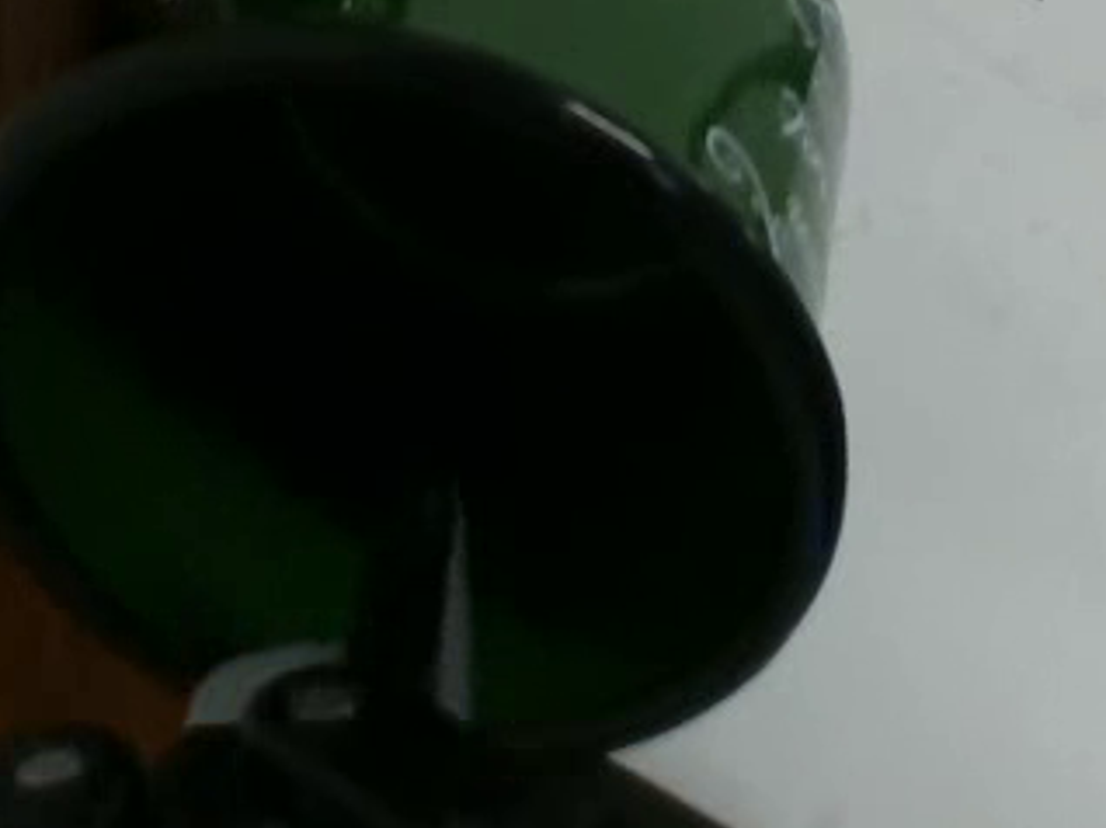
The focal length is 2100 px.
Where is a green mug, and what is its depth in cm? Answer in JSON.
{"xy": [443, 238], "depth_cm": 24.8}
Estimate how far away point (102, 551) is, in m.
0.215
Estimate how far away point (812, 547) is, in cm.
19.4
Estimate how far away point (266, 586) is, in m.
0.222
